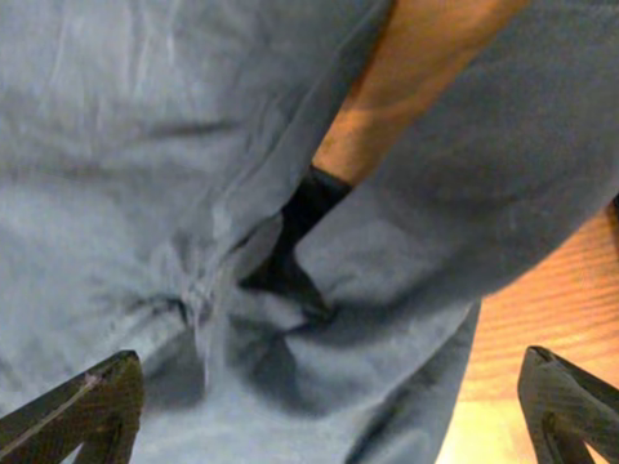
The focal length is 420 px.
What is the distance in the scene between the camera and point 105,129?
264 millimetres

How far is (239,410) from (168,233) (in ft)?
0.37

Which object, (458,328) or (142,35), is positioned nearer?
(458,328)

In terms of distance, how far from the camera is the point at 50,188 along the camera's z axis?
27.1 cm

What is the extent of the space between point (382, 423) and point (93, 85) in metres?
0.27

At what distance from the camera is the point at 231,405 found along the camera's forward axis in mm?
246

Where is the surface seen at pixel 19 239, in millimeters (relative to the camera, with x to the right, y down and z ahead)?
(-185, 5, 274)

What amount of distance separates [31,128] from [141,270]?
11.6cm

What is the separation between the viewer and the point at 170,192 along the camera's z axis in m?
0.26

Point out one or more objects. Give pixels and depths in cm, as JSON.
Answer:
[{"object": "navy cloth", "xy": [112, 168], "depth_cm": 26.4}]

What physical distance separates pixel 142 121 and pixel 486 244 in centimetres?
21.5

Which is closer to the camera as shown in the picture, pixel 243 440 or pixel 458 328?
pixel 458 328

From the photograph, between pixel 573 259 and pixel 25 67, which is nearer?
pixel 573 259

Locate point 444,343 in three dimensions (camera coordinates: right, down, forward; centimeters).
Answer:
(7.5, 6.2, 23.0)

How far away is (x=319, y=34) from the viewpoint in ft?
0.80

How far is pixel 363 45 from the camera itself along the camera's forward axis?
0.24 metres

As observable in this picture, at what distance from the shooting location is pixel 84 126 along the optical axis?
0.27 meters

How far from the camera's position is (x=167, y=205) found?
25.9cm
